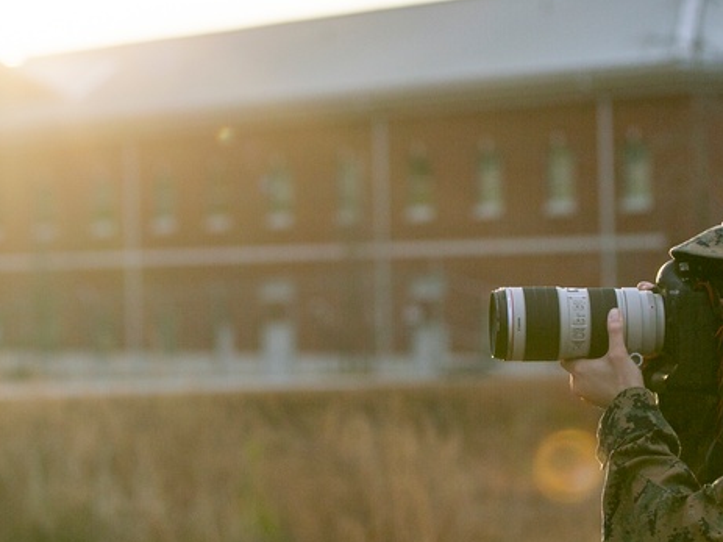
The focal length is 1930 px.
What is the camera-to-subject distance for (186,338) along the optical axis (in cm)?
4909

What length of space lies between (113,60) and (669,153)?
22.4m

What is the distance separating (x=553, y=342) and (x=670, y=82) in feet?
121

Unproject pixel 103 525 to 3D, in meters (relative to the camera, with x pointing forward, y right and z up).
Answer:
(13.39, -1.78, -1.75)

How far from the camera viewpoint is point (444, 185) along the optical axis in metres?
45.2

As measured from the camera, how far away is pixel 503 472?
1978cm

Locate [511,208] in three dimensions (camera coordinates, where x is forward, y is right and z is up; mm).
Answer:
(44206, 3451, 1437)

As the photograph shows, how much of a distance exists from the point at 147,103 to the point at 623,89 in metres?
15.4

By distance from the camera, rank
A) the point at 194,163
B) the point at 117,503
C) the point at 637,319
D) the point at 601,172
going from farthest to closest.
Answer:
the point at 194,163 > the point at 601,172 > the point at 117,503 > the point at 637,319

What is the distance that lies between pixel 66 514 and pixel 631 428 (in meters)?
10.6

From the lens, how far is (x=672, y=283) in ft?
12.7

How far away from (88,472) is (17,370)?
13.4m

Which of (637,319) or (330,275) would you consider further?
(330,275)

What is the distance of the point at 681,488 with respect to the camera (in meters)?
3.43

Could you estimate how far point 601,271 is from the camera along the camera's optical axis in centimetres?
4206

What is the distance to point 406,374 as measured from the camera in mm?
39464

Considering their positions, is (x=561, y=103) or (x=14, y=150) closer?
(x=561, y=103)

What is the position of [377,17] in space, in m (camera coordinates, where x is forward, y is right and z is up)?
(50.70, 0.41, 6.68)

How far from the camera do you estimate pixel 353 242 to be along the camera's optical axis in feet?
148

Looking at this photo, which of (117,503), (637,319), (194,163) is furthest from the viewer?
(194,163)

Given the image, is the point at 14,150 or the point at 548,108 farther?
the point at 14,150

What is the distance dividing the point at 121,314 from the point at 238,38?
862cm

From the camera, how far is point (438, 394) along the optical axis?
2381 cm
